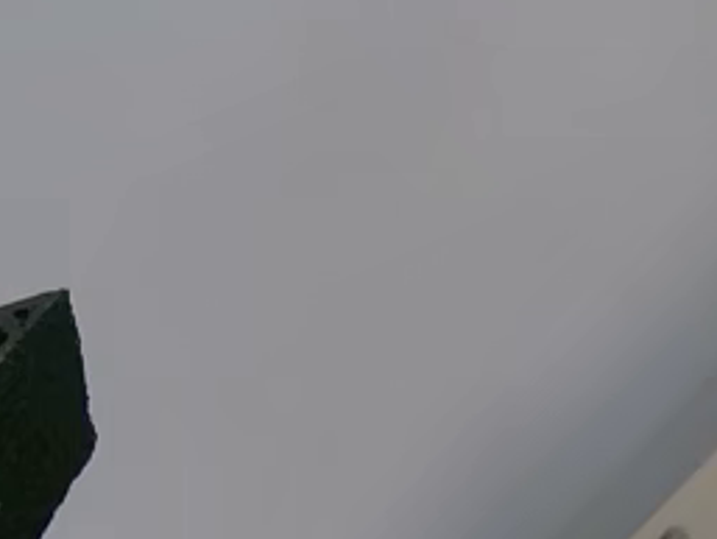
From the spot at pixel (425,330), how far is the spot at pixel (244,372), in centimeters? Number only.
7.0

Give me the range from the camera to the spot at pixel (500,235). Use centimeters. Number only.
40.7

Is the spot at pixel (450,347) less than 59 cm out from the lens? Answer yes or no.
yes

